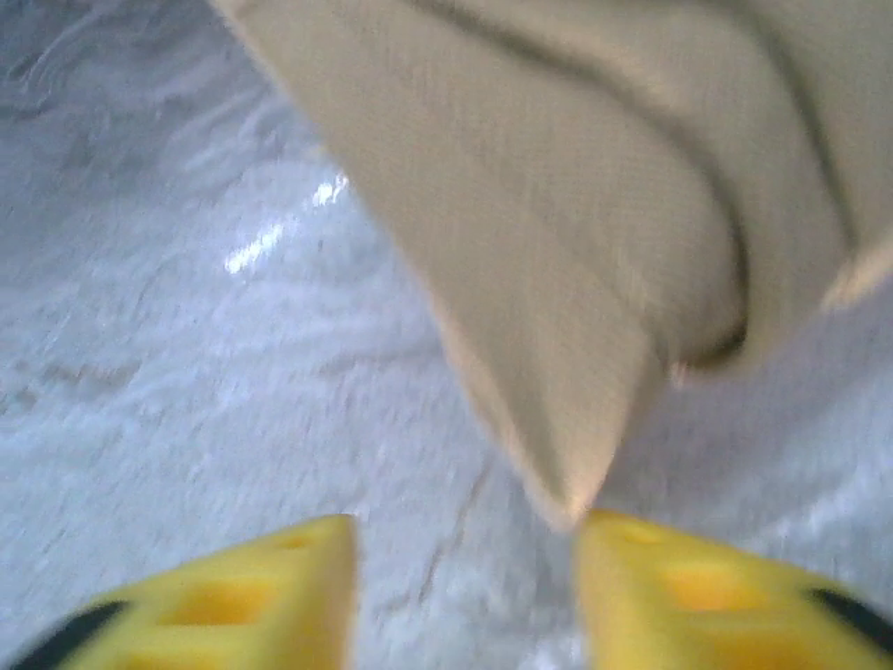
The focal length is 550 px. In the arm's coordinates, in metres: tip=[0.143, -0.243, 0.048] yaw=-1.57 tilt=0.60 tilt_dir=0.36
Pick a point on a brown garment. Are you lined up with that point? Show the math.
Brown garment: pixel (624, 189)
Spot straight below the gripper: (496, 502)
Error right in the image ≈ 0.029 m
Error up in the image ≈ 0.064 m
Image right, in the arm's axes = (cos(yaw), sin(yaw)) = (cos(-1.57), sin(-1.57)) = (0.001, -1.000)
Image up, in the arm's axes = (-sin(yaw), cos(yaw)) = (1.000, 0.001)
Move = error right × image right + error up × image up = 0.029 × (0.001, -1.000) + 0.064 × (1.000, 0.001) = (0.064, -0.029) m
New position = tip + move = (0.143, -0.243) + (0.064, -0.029) = (0.207, -0.272) m
Distance to move = √(0.064² + (-0.029)²) = 0.070 m
Lined up (within 0.02 m)? 0.070 ≥ 0.02, so no
